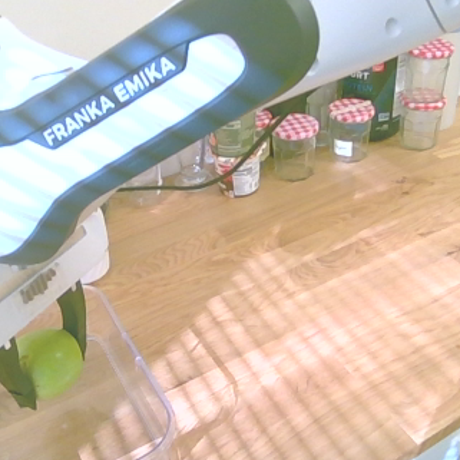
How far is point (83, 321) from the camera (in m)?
0.585
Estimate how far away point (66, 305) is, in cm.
56.3
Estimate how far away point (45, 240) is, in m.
0.321
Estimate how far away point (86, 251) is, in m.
0.556
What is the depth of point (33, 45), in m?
0.394
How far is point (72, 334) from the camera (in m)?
0.583
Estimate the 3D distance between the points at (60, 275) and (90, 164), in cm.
26.4
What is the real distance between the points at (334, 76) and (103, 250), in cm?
36.0
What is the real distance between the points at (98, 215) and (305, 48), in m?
0.349
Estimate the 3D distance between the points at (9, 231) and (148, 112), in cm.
10.8
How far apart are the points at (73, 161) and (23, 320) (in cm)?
25.3
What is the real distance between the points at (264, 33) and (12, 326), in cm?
35.3
